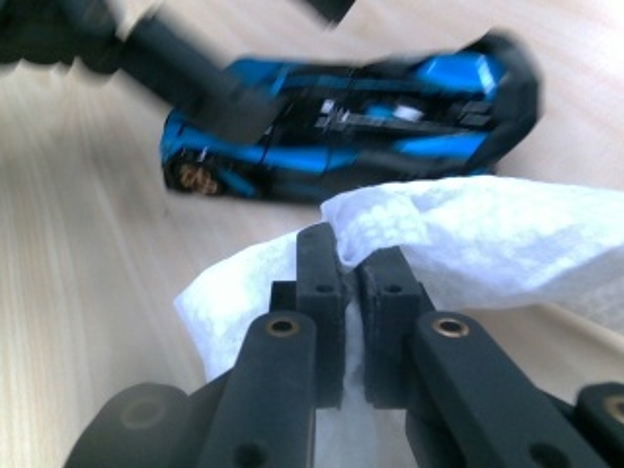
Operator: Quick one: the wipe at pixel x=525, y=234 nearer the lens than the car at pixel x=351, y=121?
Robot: Yes
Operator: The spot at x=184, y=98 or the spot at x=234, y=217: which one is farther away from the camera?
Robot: The spot at x=234, y=217
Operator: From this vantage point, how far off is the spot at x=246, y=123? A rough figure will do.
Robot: 0.14 metres
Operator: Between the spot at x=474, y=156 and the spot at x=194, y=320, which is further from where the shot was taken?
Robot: The spot at x=474, y=156
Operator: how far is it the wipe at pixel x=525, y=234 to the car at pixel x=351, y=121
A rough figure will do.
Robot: 0.08 metres
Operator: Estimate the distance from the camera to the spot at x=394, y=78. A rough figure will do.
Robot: 0.16 metres
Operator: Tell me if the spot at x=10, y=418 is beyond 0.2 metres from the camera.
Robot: No
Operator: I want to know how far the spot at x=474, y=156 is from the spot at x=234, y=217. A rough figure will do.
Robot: 0.09 metres
